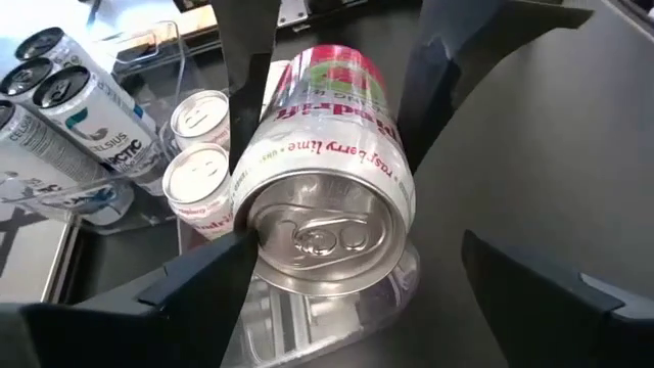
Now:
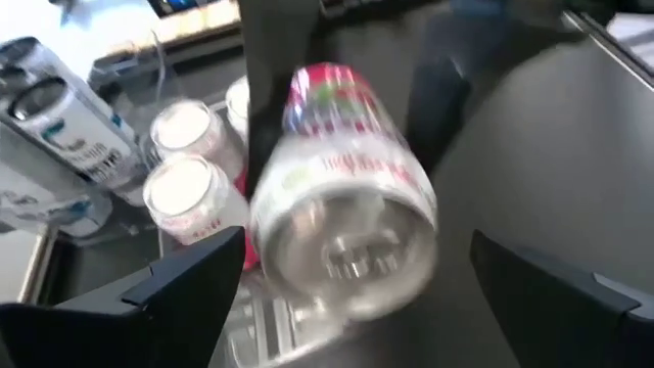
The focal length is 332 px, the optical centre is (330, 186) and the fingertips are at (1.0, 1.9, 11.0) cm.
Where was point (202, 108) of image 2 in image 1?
[221, 98]
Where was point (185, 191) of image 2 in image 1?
[202, 179]
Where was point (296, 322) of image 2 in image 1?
[312, 316]
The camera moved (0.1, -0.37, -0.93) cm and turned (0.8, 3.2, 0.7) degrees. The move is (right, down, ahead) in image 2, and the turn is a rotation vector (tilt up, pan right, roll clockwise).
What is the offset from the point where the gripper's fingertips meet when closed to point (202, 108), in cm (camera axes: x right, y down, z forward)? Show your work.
In image 1: (221, 98)
Lens distortion: small
With the camera's turn undone = (221, 98) rotated by (-0.8, -3.2, -0.7) degrees = (199, 103)
Parallax in y = 103 - 108 = -5 px, too small to triangulate
Estimated depth ~ 30.5 cm
Right of the camera = (x - centre x) * depth / focal length = (202 - 330) * 30.5 / 332 = -11.8 cm
Down from the camera = (y - centre y) * depth / focal length = (108 - 186) * 30.5 / 332 = -7.2 cm
Offset = (right, down, depth) - fingertips = (-11.8, -7.2, 30.5) - (1.0, 1.9, 11.0) = (-12.8, -9.1, 19.5) cm
If I closed now, would that point be between the fingertips? no
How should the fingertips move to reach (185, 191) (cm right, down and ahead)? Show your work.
In image 1: (202, 179)
Lens distortion: small
With the camera's turn undone = (202, 179) rotated by (-0.8, -3.2, -0.7) degrees = (180, 185)
Parallax in y = 185 - 191 = -6 px, too small to triangulate
Estimated depth ~ 26.4 cm
Right of the camera = (x - centre x) * depth / focal length = (185 - 330) * 26.4 / 332 = -11.5 cm
Down from the camera = (y - centre y) * depth / focal length = (191 - 186) * 26.4 / 332 = 0.4 cm
Offset = (right, down, depth) - fingertips = (-11.5, 0.4, 26.4) - (1.0, 1.9, 11.0) = (-12.5, -1.5, 15.4) cm
If I closed now, would that point be between the fingertips? no
